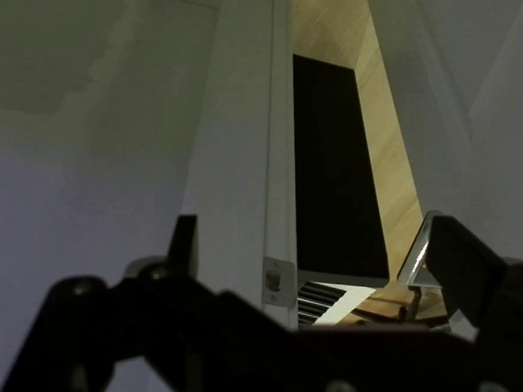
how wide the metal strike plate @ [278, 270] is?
3.8 centimeters
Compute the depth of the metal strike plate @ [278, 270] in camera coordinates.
48.2 centimeters
